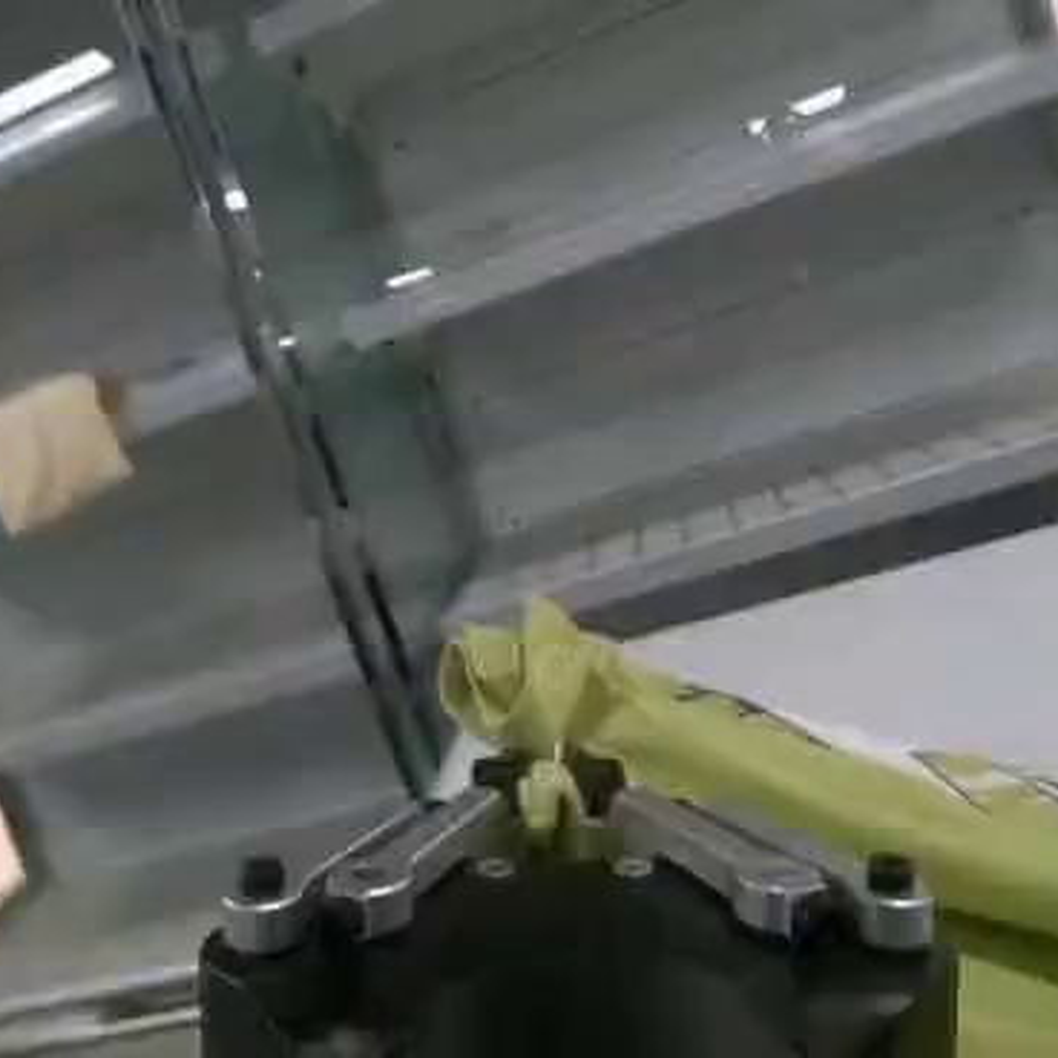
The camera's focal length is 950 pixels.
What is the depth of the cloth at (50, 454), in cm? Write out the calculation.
Physical span ≈ 14.9 cm
Opposite edges: (24, 392), (72, 506)
Apparent span = √((72 - 24)² + (506 - 392)²) = 124 px
Distance = focal length · physical span / apparent span = 950 · 14.9 / 124 = 114.2 cm
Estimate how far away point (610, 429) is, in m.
1.391
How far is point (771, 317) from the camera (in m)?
1.324
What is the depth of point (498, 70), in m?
1.338
